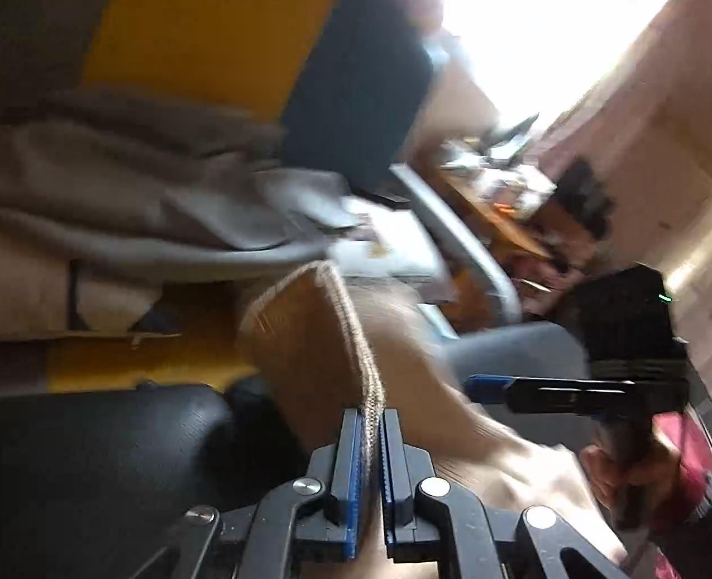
### Seen from the camera, which is farther off, the spot at x=220, y=142 or the spot at x=446, y=122?
The spot at x=446, y=122.

### Distance from the spot at x=86, y=319 to the spot at x=446, y=122? Give it in metres.
Approx. 1.354 m.

### How far off is the spot at x=90, y=256 from whoever took this picture? Give it in metres.
Approx. 0.301 m.

### In this photo, does the spot at x=86, y=319 lie less than 0.2 m from the point the shot was taken from?
No.

### For the log: distance between the spot at x=220, y=142 and the spot at x=182, y=275? Give it in metres.
Approx. 0.269 m.

### Report the depth value at the spot at x=544, y=133. Give it in metres.
Approx. 1.300 m.

